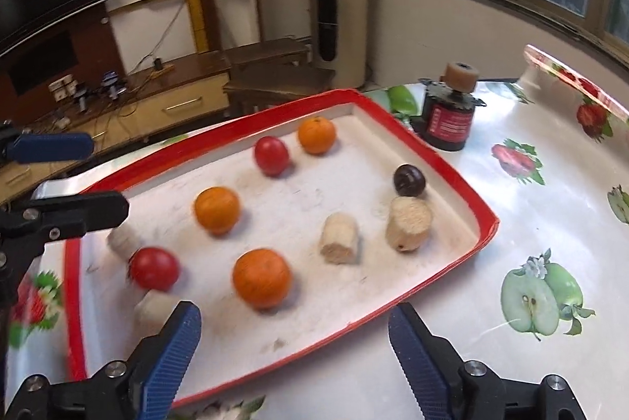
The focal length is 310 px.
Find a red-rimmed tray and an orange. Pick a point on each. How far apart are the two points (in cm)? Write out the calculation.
Red-rimmed tray: pixel (331, 299), depth ≈ 19.3 cm
Orange: pixel (260, 276), depth ≈ 17.5 cm
Gap across the image ≈ 4.6 cm
Depth gap = 19.3 − 17.5 = 1.8 cm
Distance = √(gap across the image² + depth gap²) = √(4.6² + 1.8²) = 4.9 cm
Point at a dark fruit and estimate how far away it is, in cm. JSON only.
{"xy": [409, 180], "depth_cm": 22.7}
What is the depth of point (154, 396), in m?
0.069
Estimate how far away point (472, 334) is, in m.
0.170
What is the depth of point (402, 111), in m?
0.330
